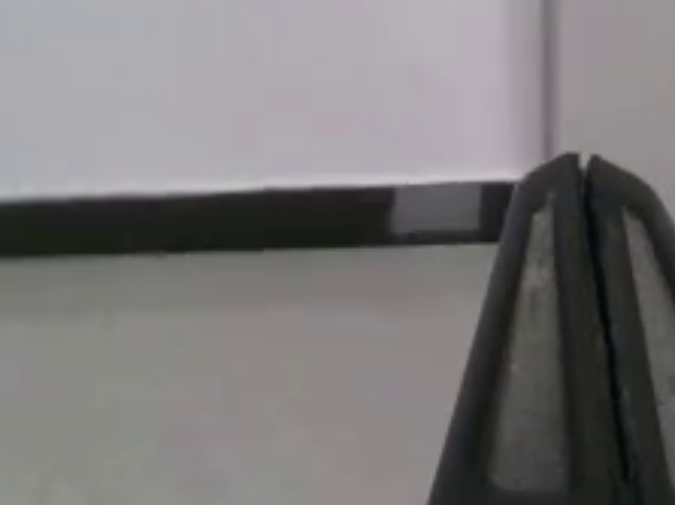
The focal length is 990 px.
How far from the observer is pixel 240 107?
2.673ft

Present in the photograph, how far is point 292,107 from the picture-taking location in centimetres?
81.0

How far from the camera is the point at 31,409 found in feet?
2.611

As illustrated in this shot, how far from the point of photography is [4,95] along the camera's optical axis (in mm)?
828

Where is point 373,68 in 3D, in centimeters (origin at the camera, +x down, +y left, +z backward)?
(-14.6, -3.0, -78.1)

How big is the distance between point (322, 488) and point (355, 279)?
0.199 meters

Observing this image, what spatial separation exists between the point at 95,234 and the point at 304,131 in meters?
0.208

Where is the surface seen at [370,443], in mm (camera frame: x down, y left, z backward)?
(139, -26, -729)

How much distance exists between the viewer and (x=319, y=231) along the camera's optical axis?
870 mm

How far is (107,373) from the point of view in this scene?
811mm

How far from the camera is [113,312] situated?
854 mm

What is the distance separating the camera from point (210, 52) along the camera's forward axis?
2.585 ft

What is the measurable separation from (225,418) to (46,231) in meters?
0.251

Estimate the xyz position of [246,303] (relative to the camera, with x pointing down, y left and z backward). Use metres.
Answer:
(0.042, 0.072, -0.842)

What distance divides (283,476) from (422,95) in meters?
0.313

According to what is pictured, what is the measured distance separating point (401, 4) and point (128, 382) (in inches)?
14.16

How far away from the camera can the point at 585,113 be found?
52.4cm
